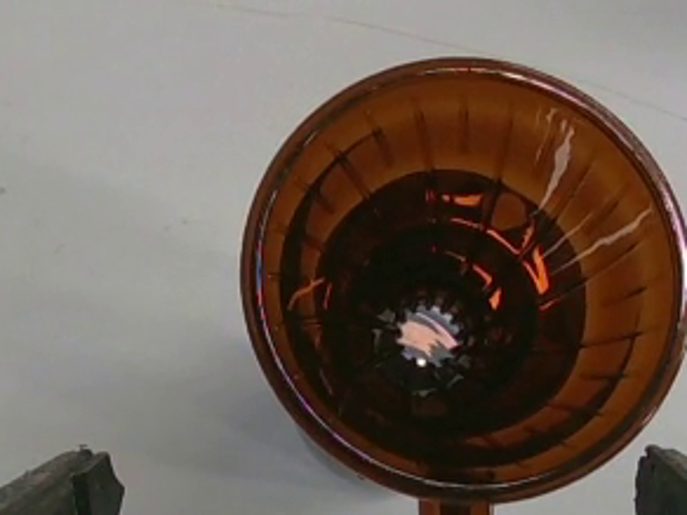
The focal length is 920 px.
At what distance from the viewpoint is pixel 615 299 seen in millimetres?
234

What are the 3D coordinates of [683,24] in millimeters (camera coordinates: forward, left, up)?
(469, -171, 116)

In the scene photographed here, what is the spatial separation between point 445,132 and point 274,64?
0.23 meters

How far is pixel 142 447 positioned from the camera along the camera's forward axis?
400 mm

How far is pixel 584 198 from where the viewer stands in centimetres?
23.9

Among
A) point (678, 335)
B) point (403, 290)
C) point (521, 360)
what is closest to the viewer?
point (678, 335)

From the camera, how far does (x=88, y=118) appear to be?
44.1 centimetres

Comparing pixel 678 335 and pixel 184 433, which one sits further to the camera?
pixel 184 433

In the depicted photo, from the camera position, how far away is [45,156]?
435 millimetres

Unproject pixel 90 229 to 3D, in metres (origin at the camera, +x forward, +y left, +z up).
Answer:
(0.426, 0.115, 0.012)

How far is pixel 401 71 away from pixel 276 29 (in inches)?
9.65

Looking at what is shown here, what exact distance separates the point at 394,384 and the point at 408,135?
7.9cm

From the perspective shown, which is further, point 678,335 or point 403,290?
point 403,290

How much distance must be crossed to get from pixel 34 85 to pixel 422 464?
312 millimetres

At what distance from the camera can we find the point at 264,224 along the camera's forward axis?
215 mm

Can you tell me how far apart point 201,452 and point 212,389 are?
0.03 m

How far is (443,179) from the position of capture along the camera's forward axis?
0.26 meters

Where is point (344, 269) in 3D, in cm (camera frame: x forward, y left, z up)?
(26.3, -0.1, -0.4)

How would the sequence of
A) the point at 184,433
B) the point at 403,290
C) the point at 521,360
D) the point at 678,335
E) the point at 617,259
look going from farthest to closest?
1. the point at 184,433
2. the point at 403,290
3. the point at 521,360
4. the point at 617,259
5. the point at 678,335

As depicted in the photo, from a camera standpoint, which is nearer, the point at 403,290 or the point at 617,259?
the point at 617,259

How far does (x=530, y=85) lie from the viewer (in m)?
0.23

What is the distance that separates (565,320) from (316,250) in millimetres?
71

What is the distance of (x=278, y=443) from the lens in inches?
15.87
